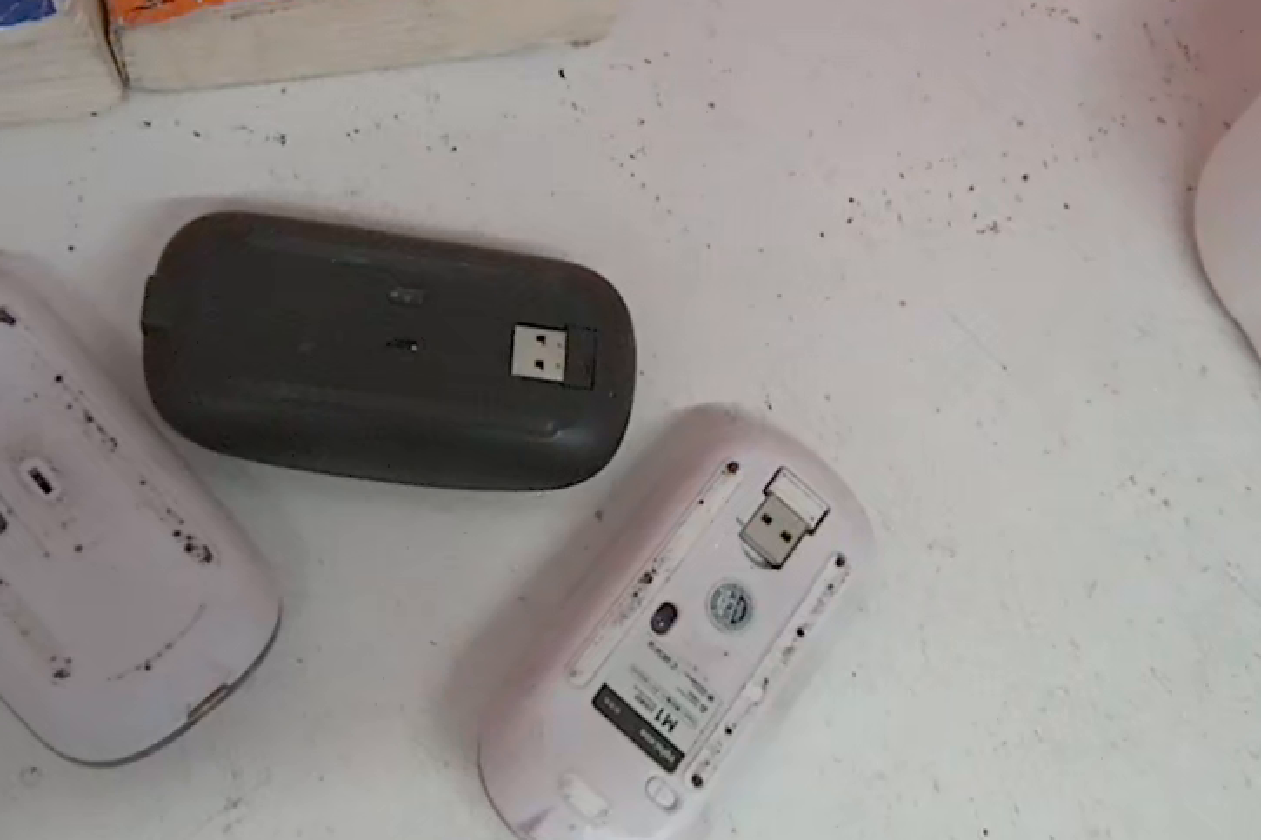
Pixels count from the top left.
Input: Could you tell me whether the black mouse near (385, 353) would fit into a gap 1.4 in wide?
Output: no
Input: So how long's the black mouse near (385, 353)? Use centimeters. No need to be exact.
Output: 11 cm
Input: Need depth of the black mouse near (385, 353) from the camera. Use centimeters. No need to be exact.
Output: 27 cm
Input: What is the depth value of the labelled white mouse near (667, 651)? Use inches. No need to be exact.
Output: 10 in
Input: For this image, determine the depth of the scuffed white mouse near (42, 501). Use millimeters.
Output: 242 mm
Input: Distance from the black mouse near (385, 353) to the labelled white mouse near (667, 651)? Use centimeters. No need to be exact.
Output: 9 cm
